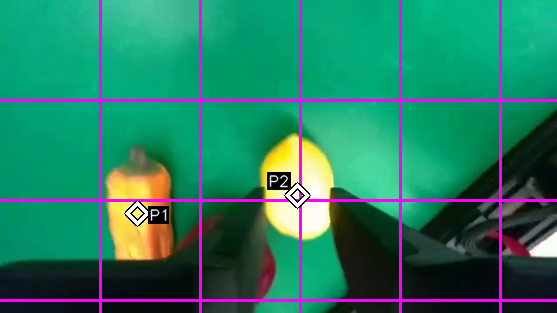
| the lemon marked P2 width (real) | 44 millimeters |
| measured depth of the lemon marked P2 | 164 millimeters |
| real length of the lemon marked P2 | 64 millimeters |
